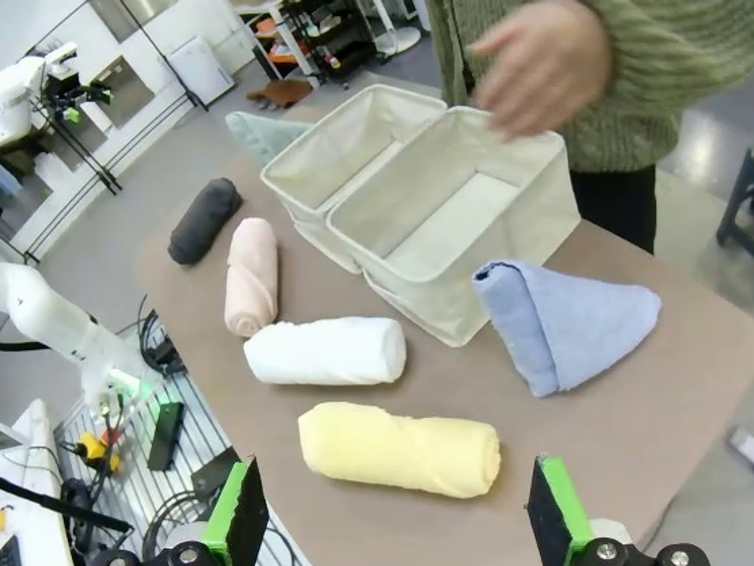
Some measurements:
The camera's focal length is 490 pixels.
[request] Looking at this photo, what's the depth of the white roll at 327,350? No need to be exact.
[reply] 627 millimeters
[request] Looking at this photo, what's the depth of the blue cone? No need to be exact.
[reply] 481 millimeters
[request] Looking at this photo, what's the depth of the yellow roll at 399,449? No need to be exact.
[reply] 517 millimeters
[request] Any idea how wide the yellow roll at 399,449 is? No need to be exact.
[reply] 79 millimeters
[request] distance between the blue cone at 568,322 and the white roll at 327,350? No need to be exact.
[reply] 302 millimeters
